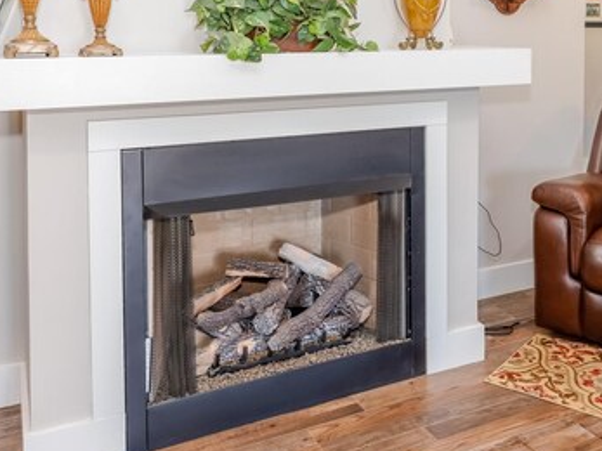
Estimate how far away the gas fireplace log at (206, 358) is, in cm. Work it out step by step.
Edges: (218, 340), (196, 376)
Real size: about 13.2 cm
Size in pixels = sqrt((218 - 196)^2 + (376 - 340)^2) = 42 px
Focal length: about 860 px
Distance = focal length * real size / size in pixels = 860 * 13.2 / 42 = 270.3 cm
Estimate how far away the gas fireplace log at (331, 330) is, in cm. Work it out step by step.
Edges: (299, 348), (349, 315)
Real size: about 20.9 cm
Size in pixels = sqrt((349 - 299)^2 + (348 - 315)^2) = 60 px
Distance = focal length * real size / size in pixels = 860 * 20.9 / 60 = 299.6 cm
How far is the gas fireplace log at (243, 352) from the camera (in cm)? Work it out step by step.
Edges: (217, 361), (267, 343)
Real size: about 17.3 cm
Size in pixels = sqrt((267 - 217)^2 + (361 - 343)^2) = 53 px
Distance = focal length * real size / size in pixels = 860 * 17.3 / 53 = 280.7 cm
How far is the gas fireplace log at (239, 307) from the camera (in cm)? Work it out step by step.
Edges: (197, 329), (288, 287)
Real size: about 33.6 cm
Size in pixels = sqrt((288 - 197)^2 + (329 - 287)^2) = 100 px
Distance = focal length * real size / size in pixels = 860 * 33.6 / 100 = 289.0 cm
